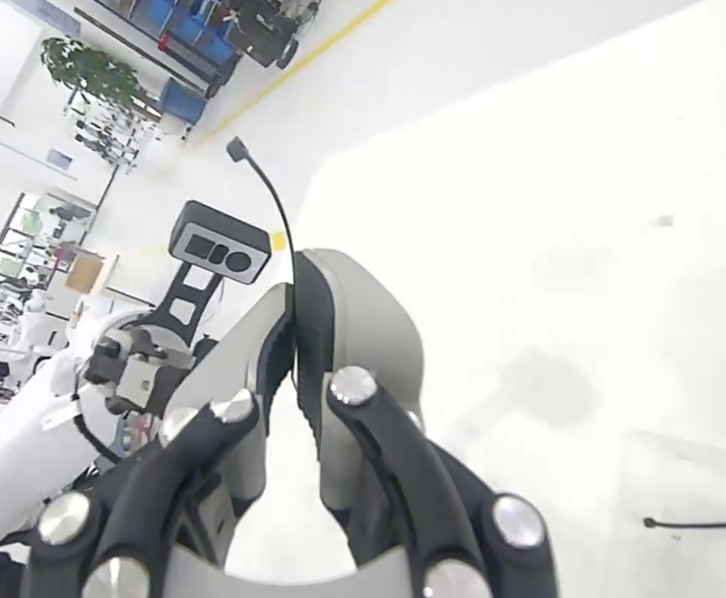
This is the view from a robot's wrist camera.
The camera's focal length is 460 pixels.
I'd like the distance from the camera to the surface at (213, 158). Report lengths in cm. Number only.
397.7
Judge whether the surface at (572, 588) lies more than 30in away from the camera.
no
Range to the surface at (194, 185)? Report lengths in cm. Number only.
409.3
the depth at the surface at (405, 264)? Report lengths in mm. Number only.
490
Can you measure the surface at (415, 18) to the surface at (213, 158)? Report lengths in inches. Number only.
94.4
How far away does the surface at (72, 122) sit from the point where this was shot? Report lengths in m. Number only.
5.258
